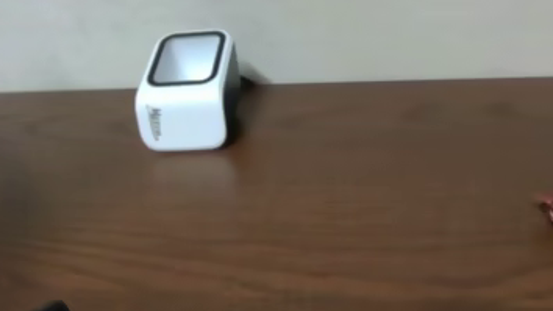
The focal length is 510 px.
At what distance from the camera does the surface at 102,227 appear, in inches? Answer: The depth is 16.8 inches.
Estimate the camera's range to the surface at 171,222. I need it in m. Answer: Its depth is about 0.421 metres.
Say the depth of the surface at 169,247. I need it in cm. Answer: 39.3 centimetres, roughly.
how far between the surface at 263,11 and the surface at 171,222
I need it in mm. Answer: The distance is about 296 millimetres.
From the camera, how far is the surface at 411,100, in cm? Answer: The depth is 55.4 centimetres.
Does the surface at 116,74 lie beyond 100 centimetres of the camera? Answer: no
